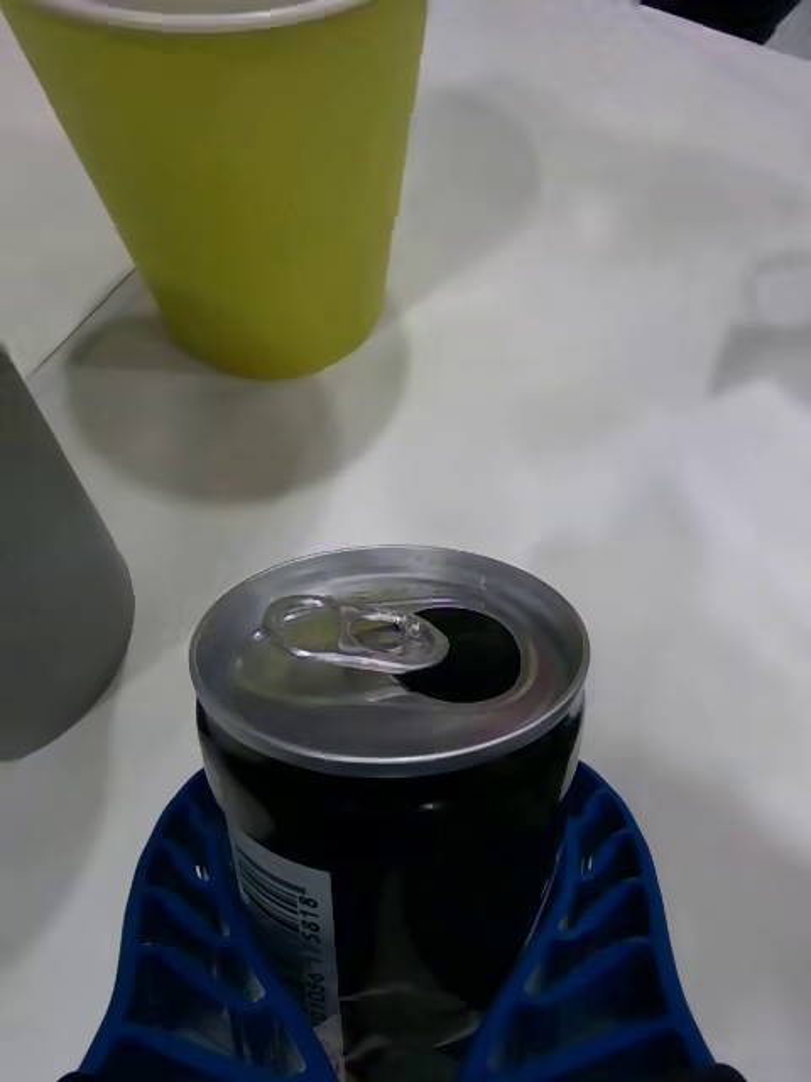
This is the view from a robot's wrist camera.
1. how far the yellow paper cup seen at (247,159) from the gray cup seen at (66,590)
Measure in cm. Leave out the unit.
20.2
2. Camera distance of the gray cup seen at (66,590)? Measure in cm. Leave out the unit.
28.8
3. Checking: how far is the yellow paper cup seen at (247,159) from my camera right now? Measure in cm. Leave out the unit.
28.4
